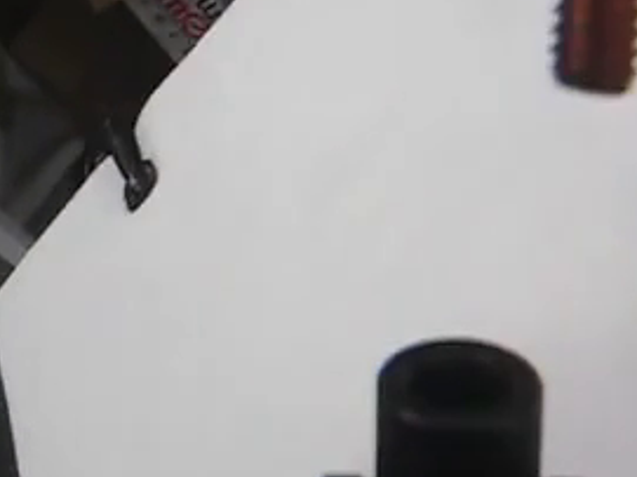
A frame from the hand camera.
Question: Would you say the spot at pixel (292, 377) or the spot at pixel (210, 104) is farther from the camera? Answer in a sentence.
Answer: Measured from the camera, the farther of the spot at pixel (292, 377) and the spot at pixel (210, 104) is the spot at pixel (210, 104).

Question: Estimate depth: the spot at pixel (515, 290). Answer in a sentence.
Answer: The spot at pixel (515, 290) has a depth from the camera of 38.8 centimetres.

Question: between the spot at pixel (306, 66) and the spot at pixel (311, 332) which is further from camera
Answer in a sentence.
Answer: Given the spot at pixel (306, 66) and the spot at pixel (311, 332), the farther one from the lens is the spot at pixel (306, 66).

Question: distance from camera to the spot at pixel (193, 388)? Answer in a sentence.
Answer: Seen from the camera, the spot at pixel (193, 388) lies at a depth of 46.8 centimetres.

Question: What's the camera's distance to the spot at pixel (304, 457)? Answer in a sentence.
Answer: Seen from the camera, the spot at pixel (304, 457) lies at a depth of 41.6 centimetres.

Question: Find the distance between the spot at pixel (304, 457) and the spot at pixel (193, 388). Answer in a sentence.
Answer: The vector from the spot at pixel (304, 457) to the spot at pixel (193, 388) has a length of 7.0 centimetres.

